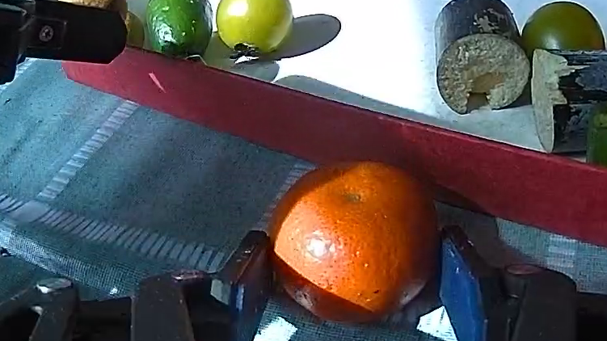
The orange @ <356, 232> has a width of 3.7 centimeters.
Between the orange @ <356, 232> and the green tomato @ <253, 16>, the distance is 14.8 centimeters.
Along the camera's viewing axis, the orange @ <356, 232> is 12.7 centimeters out.
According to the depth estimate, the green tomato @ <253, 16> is 25.3 centimeters from the camera.
